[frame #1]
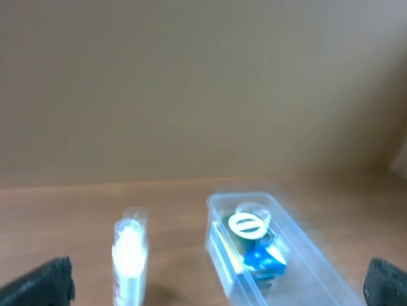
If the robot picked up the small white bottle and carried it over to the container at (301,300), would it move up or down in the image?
Down.
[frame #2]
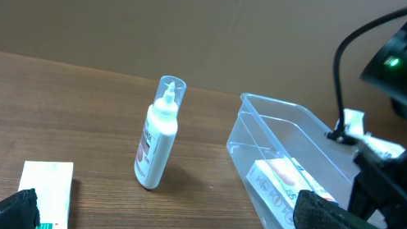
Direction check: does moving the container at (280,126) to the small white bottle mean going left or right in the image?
Left.
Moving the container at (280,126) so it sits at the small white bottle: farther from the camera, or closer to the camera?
Closer.
